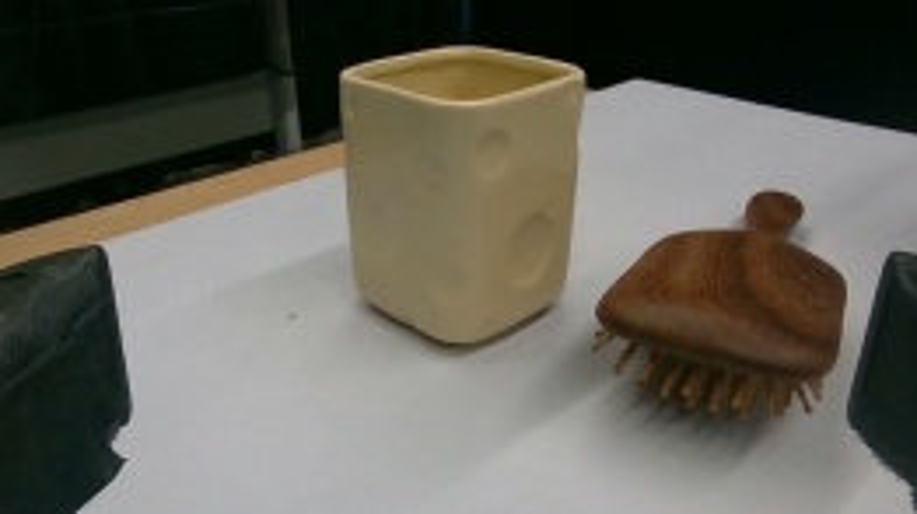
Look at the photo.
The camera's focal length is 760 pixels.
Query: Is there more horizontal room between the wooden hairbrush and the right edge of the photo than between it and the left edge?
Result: no
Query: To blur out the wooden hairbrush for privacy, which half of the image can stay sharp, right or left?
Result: left
